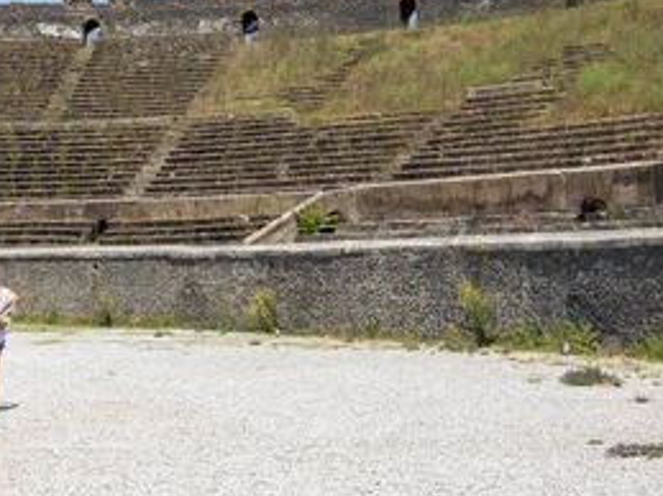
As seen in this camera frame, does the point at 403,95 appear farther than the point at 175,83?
No

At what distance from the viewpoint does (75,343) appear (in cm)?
1447

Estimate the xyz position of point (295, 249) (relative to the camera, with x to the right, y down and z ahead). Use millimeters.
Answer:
(-442, 12, 14439)

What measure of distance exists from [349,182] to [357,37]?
1381cm

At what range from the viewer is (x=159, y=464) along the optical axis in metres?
6.70

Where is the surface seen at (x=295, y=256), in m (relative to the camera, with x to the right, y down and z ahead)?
(-0.44, 0.11, 14.40)

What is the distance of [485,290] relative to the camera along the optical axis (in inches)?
475

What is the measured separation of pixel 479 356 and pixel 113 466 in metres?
5.32

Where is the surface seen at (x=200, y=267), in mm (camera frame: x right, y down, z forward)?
(-1754, 255, 15793)

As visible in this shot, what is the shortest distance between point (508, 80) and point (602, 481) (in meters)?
22.9

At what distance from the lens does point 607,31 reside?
29.6 m

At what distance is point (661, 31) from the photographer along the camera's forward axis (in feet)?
91.7

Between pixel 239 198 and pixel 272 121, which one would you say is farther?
pixel 272 121

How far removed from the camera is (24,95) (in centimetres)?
3522

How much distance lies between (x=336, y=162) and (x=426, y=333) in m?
13.0

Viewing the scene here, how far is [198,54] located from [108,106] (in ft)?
15.0

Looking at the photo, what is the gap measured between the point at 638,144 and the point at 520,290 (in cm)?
952

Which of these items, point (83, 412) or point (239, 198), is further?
point (239, 198)

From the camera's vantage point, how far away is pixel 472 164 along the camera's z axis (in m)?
22.2

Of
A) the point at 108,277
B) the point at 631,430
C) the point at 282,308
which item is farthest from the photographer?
the point at 108,277

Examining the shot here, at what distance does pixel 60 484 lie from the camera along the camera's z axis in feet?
20.4

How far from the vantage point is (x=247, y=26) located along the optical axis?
3971 cm

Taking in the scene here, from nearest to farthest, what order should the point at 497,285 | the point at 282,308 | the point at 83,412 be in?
the point at 83,412, the point at 497,285, the point at 282,308
